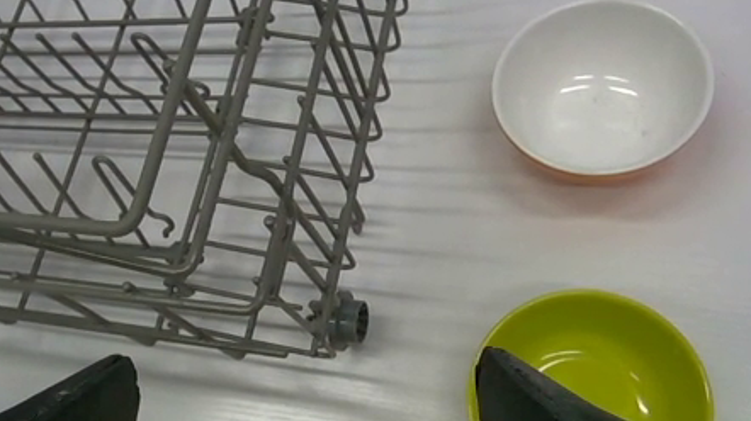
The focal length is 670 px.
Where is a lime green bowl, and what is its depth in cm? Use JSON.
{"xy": [604, 345], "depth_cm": 36.2}
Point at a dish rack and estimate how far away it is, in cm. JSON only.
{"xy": [109, 84], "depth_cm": 51.7}
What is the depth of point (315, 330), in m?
0.380
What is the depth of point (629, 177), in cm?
40.5
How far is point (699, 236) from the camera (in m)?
0.383
